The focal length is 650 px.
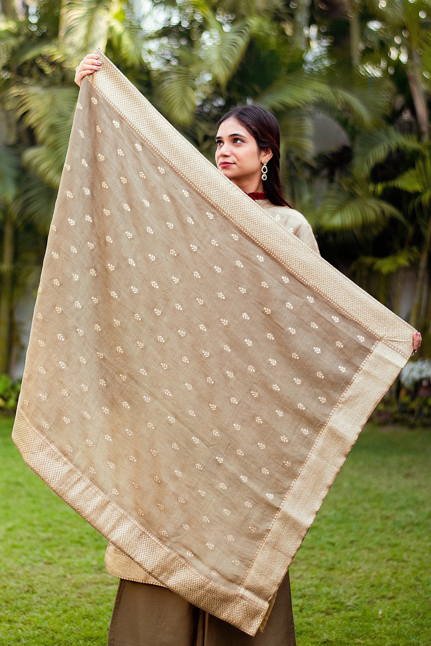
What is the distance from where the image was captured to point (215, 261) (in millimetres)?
1793

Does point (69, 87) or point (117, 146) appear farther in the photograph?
point (69, 87)

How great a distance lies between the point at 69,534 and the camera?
12.2 feet

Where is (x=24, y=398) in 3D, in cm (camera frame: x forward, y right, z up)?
(178, -52, -21)

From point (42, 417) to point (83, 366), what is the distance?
0.17m

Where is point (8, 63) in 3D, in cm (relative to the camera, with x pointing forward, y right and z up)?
(698, -222, 279)

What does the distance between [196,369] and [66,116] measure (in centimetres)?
499

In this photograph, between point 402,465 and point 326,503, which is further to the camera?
point 402,465

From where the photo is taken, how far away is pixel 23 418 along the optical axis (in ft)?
5.79

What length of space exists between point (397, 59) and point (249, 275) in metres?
5.88

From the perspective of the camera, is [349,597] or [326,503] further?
[326,503]

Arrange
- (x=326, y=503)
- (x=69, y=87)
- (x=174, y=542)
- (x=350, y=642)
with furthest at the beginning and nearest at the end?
(x=69, y=87) > (x=326, y=503) > (x=350, y=642) > (x=174, y=542)

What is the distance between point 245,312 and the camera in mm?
1783

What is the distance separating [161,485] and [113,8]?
17.2ft

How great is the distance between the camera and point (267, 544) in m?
1.74

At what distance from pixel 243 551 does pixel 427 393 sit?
17.9ft

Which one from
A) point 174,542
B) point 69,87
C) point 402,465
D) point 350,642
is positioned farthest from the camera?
point 69,87

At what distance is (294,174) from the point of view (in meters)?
7.21

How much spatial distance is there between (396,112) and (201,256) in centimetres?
627

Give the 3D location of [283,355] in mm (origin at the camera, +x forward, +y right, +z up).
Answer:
(1780, 186, -88)

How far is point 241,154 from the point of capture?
1.98m

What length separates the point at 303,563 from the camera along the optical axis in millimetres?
3359

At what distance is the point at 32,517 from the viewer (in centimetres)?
399
